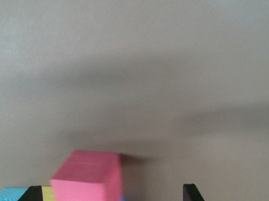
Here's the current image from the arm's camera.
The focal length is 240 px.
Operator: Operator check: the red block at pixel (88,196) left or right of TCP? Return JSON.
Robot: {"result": "left"}
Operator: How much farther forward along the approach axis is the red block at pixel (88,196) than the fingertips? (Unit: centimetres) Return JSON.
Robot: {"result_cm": 7.0}
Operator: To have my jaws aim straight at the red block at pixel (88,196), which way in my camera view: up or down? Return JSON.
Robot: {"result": "down"}
